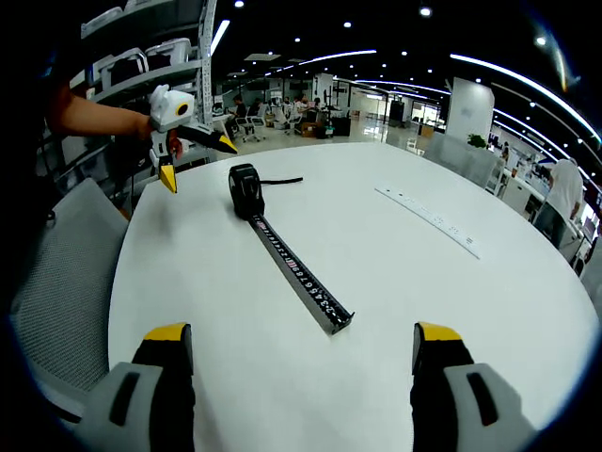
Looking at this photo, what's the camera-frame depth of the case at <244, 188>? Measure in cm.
31.2
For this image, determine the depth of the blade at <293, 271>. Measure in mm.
239
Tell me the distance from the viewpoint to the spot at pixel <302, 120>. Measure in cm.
463.5
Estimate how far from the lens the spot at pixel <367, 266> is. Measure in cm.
26.1
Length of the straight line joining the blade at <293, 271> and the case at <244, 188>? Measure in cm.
16.5
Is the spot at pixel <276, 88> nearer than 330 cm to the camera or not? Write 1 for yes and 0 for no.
0
